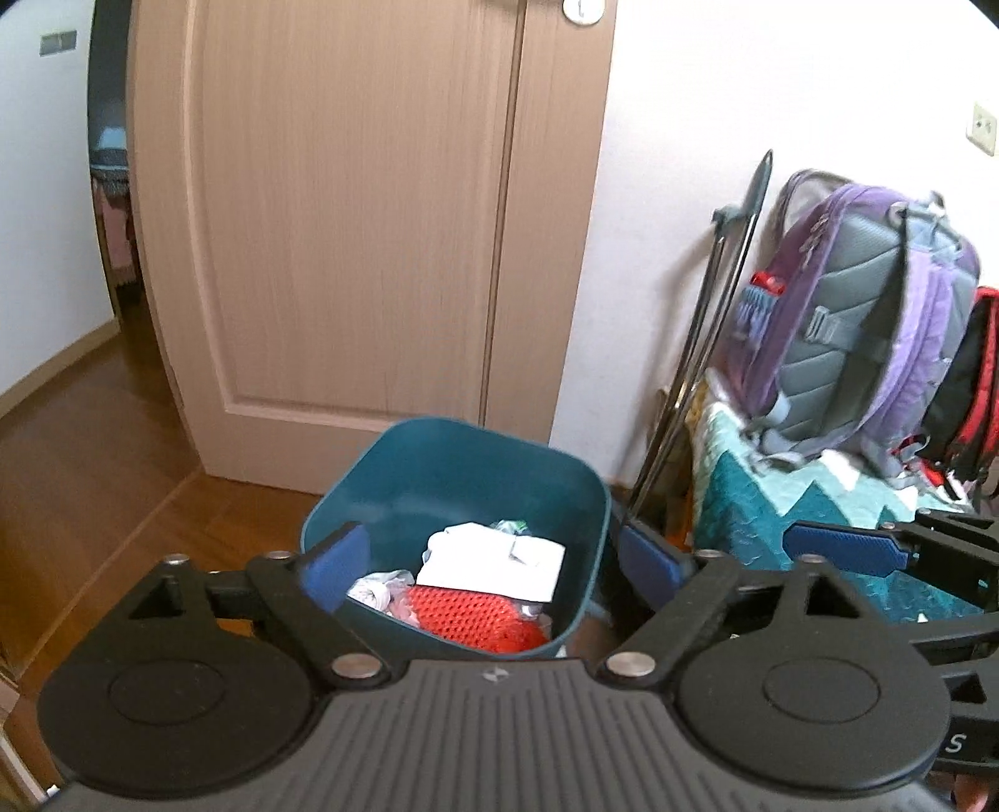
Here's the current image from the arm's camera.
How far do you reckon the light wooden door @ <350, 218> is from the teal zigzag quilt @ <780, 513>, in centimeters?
~73 cm
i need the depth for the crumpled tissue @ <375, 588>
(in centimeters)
~44 cm
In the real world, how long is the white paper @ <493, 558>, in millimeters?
~132 mm
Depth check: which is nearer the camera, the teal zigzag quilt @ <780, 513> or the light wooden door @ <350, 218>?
the teal zigzag quilt
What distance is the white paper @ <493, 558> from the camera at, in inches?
~17 in
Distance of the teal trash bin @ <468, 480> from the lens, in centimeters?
~52 cm
